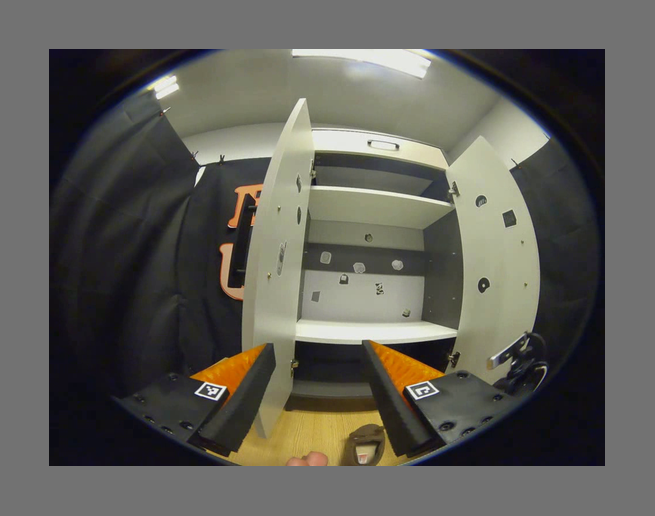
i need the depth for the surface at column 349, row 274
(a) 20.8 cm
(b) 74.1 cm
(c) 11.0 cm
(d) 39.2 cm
(b) 74.1 cm
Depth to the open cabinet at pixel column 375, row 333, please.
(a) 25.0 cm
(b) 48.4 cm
(b) 48.4 cm
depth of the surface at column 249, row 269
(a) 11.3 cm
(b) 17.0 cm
(b) 17.0 cm
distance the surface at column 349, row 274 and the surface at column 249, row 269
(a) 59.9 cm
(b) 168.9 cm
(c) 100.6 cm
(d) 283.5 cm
(a) 59.9 cm
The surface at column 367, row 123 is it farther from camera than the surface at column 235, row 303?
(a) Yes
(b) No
(a) Yes
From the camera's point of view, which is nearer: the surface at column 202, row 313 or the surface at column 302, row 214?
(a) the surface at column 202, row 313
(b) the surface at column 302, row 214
(b) the surface at column 302, row 214
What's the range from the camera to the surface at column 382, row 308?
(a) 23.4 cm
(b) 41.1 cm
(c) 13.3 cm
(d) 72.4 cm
(d) 72.4 cm
